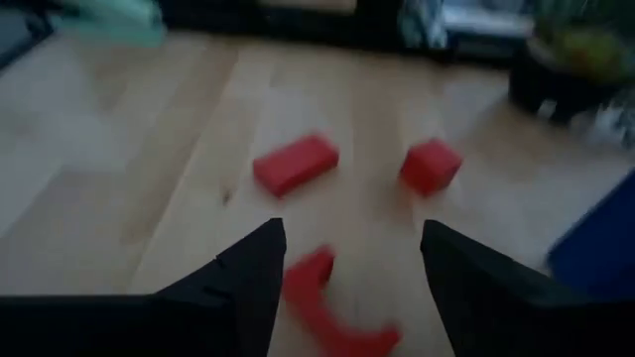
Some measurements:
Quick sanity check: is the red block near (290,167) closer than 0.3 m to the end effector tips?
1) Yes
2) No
1) Yes
